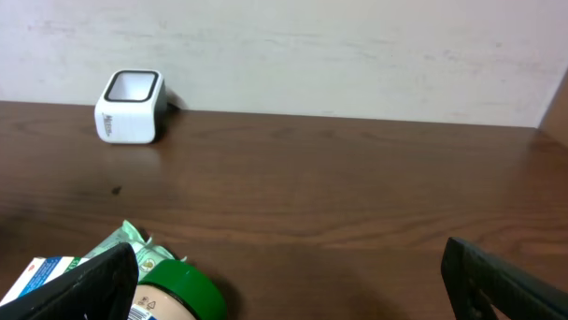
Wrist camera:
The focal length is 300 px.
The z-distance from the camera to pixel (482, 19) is 0.51 metres.
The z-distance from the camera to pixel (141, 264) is 0.25 metres.
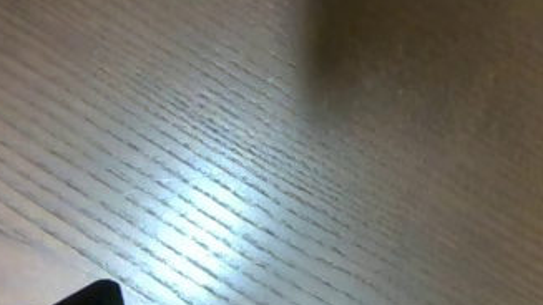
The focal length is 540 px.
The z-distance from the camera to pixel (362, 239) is 0.21 metres.
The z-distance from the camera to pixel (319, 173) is 0.20 metres.
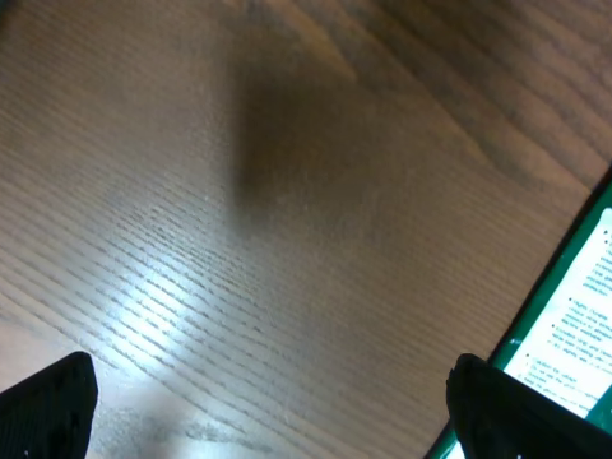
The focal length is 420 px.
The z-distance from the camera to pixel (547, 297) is 0.21 metres.
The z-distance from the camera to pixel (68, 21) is 0.18 metres.
